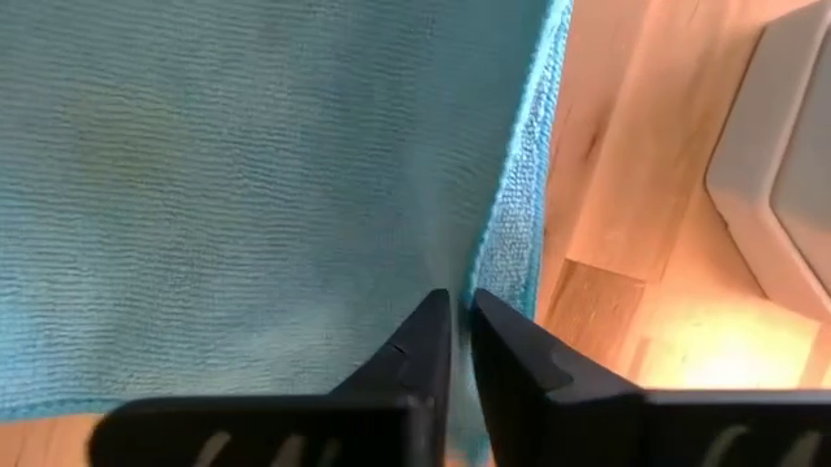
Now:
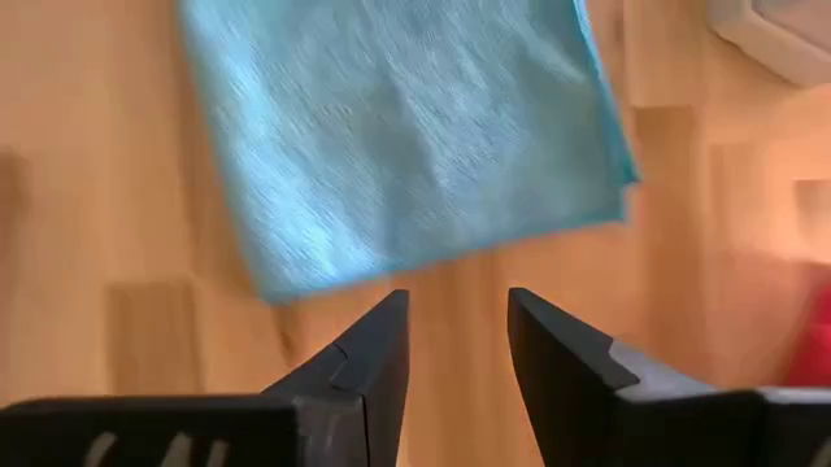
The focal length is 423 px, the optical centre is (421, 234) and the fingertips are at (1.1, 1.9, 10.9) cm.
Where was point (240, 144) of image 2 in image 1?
out of view
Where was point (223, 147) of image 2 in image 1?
out of view
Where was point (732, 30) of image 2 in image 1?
[731, 208]
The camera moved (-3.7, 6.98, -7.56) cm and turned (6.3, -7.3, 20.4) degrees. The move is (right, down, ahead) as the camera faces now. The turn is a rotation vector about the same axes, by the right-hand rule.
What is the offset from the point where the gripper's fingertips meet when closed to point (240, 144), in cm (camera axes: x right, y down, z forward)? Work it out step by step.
Match in image 1: out of view, so can't triangulate
Depth by eye ≈ 19.0 cm
Right of the camera = (x - centre x) × depth / focal length = (240 - 421) × 19.0 / 423 = -8.1 cm
Down from the camera = (y - centre y) × depth / focal length = (144 - 234) × 19.0 / 423 = -4.0 cm
Offset = (right, down, depth) - fingertips = (-8.1, -4.0, 19.0) - (1.1, 1.9, 10.9) = (-9.2, -5.9, 8.1) cm
If I closed now, would that point be between the fingertips? no
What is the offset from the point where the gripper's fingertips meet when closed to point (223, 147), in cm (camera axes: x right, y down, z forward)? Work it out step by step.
Match in image 1: out of view, so can't triangulate
Depth by eye ≈ 19.0 cm
Right of the camera = (x - centre x) × depth / focal length = (223 - 421) × 19.0 / 423 = -8.9 cm
Down from the camera = (y - centre y) × depth / focal length = (147 - 234) × 19.0 / 423 = -3.9 cm
Offset = (right, down, depth) - fingertips = (-8.9, -3.9, 19.0) - (1.1, 1.9, 10.9) = (-10.0, -5.8, 8.1) cm
If I closed now, would that point be between the fingertips? no
